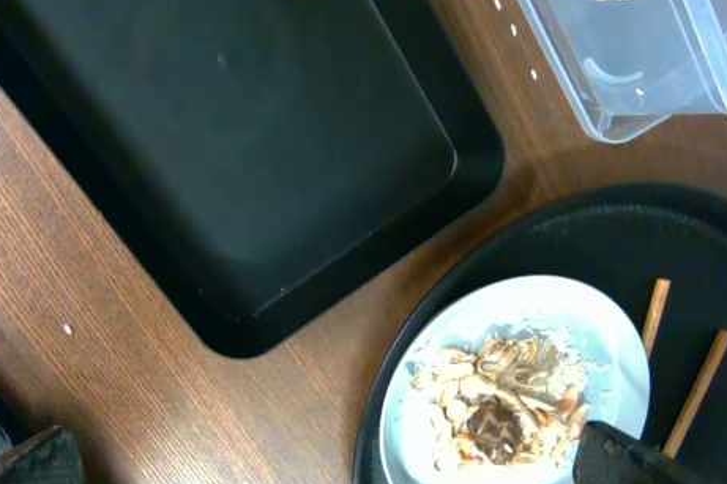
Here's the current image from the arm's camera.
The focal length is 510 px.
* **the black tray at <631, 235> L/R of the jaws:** right
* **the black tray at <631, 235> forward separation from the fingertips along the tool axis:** 24.3 centimetres
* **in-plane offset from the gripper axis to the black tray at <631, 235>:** right by 19.8 centimetres, down by 5.5 centimetres
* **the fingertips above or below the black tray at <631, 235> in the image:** below
